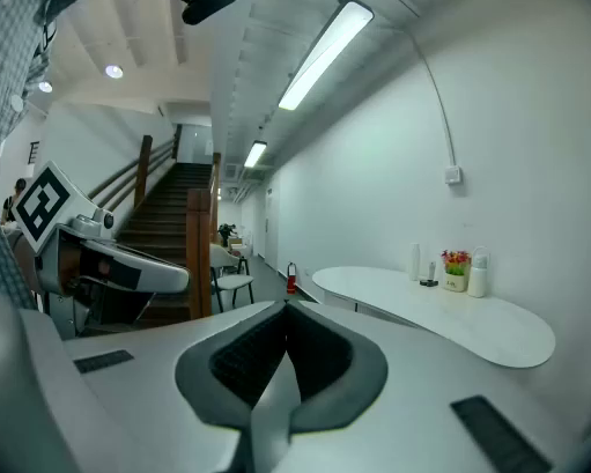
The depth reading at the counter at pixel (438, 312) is 0.52 metres.
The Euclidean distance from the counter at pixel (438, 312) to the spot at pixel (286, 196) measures 2.80 metres.
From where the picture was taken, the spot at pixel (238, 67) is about 1.19 metres away.
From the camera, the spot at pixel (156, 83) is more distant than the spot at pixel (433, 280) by 1.89 metres.
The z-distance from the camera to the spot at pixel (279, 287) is 2.89 metres.
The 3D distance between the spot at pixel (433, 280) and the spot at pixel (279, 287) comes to 2.41 metres.
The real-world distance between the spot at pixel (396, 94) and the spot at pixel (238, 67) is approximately 1.46 metres.
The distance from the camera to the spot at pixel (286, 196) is 3.04 metres.
